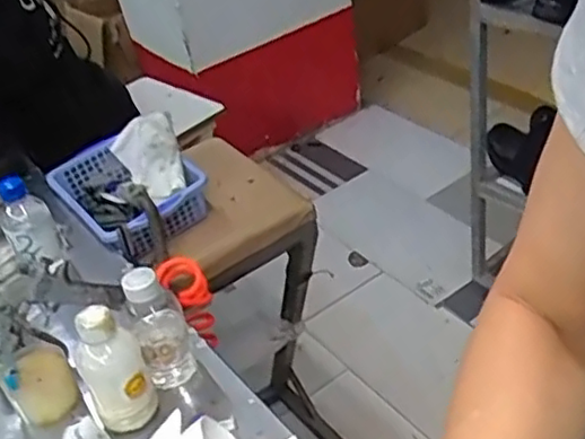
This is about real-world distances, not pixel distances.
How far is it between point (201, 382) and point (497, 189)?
1.072 metres

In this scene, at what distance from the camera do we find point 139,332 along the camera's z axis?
2.415 ft

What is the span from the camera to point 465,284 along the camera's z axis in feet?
6.352

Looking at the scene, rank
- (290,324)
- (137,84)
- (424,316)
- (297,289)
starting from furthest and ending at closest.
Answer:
(424,316) > (137,84) > (290,324) > (297,289)

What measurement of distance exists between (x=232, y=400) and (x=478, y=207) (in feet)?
3.825

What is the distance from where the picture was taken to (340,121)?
2786mm

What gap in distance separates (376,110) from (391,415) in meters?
1.432

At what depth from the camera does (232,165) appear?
45.99 inches

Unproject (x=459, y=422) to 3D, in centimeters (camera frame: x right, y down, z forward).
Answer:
(8.0, 9.7, 33.7)

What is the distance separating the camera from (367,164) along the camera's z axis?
8.756 feet

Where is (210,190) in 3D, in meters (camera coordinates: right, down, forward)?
(-0.123, -0.044, 1.098)

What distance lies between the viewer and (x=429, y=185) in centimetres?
235.9

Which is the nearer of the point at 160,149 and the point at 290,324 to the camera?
the point at 160,149

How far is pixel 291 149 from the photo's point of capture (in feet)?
8.988

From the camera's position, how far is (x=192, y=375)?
2.481ft

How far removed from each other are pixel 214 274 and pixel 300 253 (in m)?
0.206

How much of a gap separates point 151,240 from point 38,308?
22.7 centimetres

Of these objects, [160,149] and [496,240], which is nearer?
[160,149]

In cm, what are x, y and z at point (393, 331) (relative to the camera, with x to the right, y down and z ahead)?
(26.8, 29.6, 188.9)

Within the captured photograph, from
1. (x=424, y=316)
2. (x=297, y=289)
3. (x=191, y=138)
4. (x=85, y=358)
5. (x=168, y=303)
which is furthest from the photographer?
(x=424, y=316)

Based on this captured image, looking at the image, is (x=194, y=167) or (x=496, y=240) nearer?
(x=194, y=167)

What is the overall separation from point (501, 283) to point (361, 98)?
2560 mm

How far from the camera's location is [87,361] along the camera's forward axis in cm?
65.7
